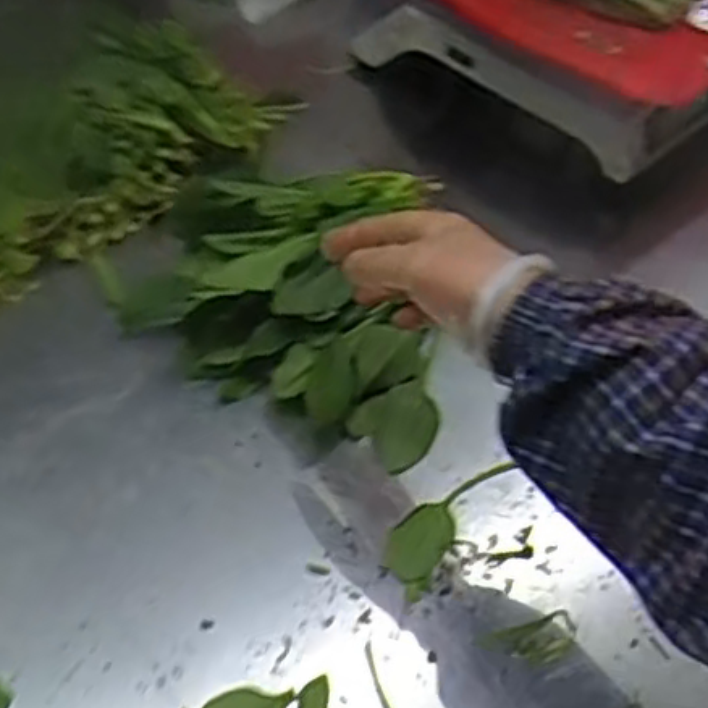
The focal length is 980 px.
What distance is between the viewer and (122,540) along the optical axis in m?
0.605

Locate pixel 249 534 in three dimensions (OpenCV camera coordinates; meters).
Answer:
(-0.067, 0.115, 0.619)

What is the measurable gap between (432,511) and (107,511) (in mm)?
210

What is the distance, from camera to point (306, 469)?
654mm

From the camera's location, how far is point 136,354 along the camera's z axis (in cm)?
71.0

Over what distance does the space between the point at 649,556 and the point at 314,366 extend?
266 millimetres

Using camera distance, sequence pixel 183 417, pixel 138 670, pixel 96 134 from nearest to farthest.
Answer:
1. pixel 138 670
2. pixel 183 417
3. pixel 96 134

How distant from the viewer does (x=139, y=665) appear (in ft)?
1.820

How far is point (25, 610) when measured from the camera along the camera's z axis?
1.856ft

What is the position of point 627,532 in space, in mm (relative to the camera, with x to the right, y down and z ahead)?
(130, 85, 474)

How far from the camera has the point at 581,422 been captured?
0.471 m

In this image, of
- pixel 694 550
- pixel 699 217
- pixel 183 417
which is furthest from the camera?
pixel 699 217

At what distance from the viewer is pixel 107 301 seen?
0.740m

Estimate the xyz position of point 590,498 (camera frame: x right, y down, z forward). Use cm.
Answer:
(11.4, 7.1, 48.3)

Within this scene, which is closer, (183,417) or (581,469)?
(581,469)

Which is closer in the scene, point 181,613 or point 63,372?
point 181,613

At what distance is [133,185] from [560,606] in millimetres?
450

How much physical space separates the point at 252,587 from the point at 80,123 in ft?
1.358

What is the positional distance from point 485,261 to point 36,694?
344mm

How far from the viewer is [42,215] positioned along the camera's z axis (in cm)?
73.9

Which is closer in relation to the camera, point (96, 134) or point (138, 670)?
point (138, 670)

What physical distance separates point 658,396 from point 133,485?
0.343 m

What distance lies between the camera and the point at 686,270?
123.0cm
